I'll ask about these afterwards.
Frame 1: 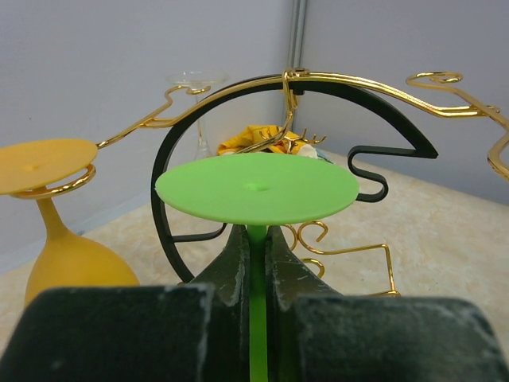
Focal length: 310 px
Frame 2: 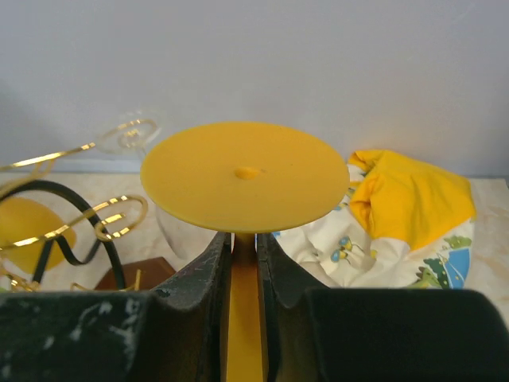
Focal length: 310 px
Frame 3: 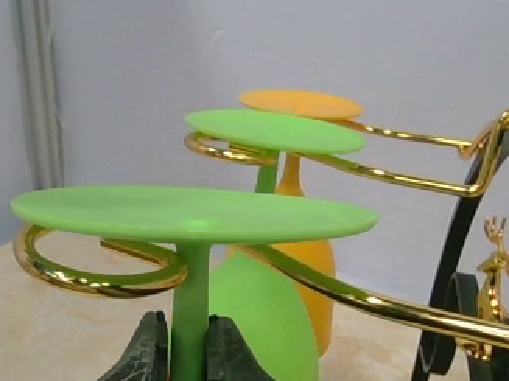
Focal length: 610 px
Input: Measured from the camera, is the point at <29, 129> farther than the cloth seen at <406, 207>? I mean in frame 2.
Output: yes
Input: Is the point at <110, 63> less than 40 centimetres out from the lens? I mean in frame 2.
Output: no
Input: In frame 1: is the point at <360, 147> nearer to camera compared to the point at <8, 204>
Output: yes
